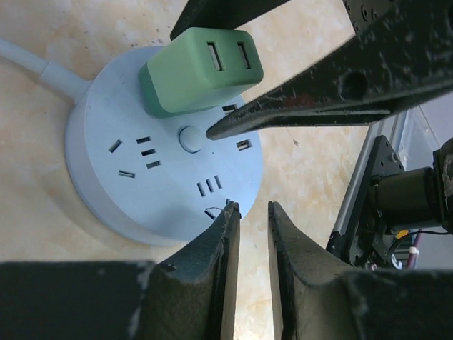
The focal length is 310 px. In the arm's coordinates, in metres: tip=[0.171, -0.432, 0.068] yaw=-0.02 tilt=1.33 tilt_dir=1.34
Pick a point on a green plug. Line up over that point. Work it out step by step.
Green plug: pixel (204, 68)
Going straight down, the gripper lands at: (191, 225)
Offset right in the image ≈ -0.045 m, ignoring height (the point only appears right of the landing spot because of the viewpoint)
Offset up in the image ≈ 0.044 m
Image right, in the arm's axes = (cos(yaw), sin(yaw)) = (cos(-0.02), sin(-0.02)) = (1.000, -0.020)
Image up, in the arm's axes = (-sin(yaw), cos(yaw)) = (0.020, 1.000)
Move = offset right × image right + offset up × image up = -0.045 × (1.000, -0.020) + 0.044 × (0.020, 1.000) = (-0.044, 0.045) m
Target = tip + move = (0.171, -0.432) + (-0.044, 0.045) = (0.127, -0.387) m
Length of the move = √((-0.044)² + 0.045²) = 0.063 m
Lined up before moving (within 0.02 m)? 0.063 ≥ 0.02, so no
